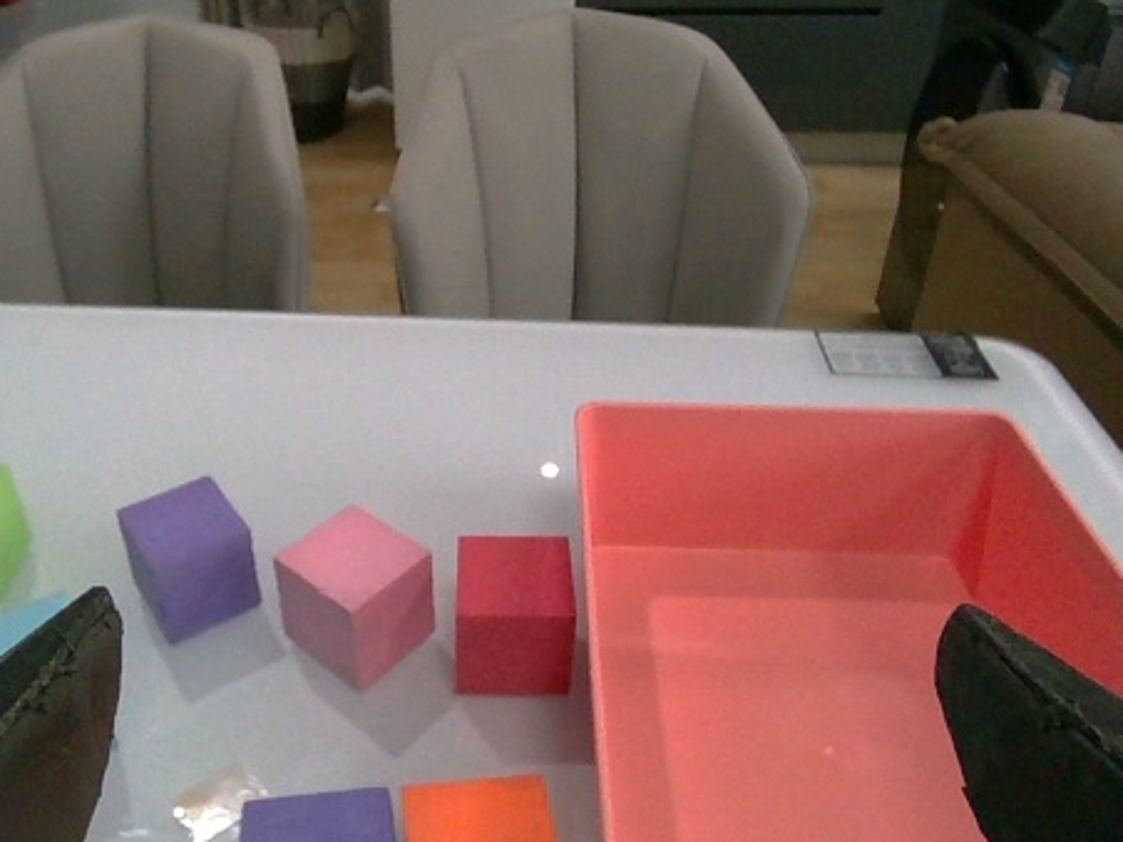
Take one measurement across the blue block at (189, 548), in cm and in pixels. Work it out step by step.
True span ≈ 8.1 cm
Endpoints: (167, 493), (219, 622)
Span in pixels = √((219 - 167)² + (622 - 493)²) = 139 px
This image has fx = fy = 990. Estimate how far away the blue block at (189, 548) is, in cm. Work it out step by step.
Depth = focal length · true span / span in pixels = 990 · 8.1 / 139 = 57.7 cm
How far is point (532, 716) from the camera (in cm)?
52.2
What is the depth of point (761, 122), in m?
1.00
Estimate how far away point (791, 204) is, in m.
0.99
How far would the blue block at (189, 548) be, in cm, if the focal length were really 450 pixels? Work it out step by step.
Depth = focal length · true span / span in pixels = 450 · 8.1 / 139 = 26.2 cm
